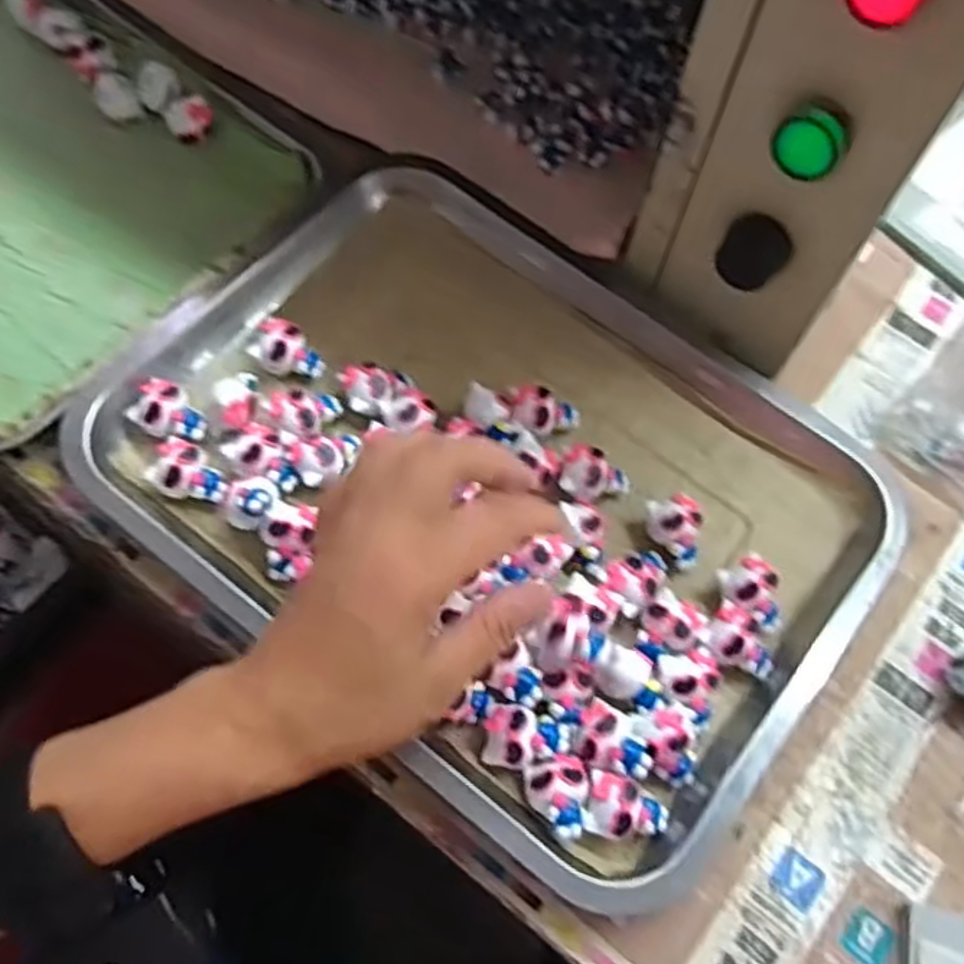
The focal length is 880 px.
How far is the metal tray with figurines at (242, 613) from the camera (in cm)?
42.7
